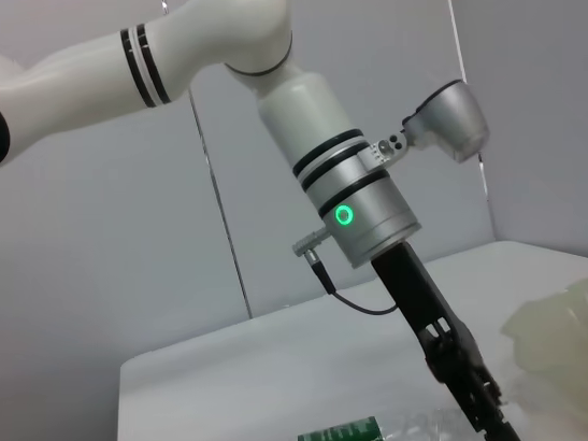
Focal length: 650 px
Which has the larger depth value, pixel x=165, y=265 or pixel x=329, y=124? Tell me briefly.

For pixel x=165, y=265 versus pixel x=329, y=124, the deeper object is pixel x=165, y=265.

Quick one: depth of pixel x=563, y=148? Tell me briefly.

Pixel x=563, y=148 appears at a camera distance of 83.2 cm.

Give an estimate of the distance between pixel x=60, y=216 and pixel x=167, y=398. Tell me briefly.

distance from pixel x=60, y=216 to pixel x=167, y=398 is roughly 30.4 cm

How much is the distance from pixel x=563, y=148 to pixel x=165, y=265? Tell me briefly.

The distance from pixel x=563, y=148 to pixel x=165, y=265 is 55.4 cm.

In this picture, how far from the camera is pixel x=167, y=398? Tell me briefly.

In camera coordinates, pixel x=167, y=398 has a depth of 73.6 cm.

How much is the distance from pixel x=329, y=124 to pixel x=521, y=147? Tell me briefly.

Measured in 3D, the distance from pixel x=329, y=124 to pixel x=521, y=147 is 54.1 cm.

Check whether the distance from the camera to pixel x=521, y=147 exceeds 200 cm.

no

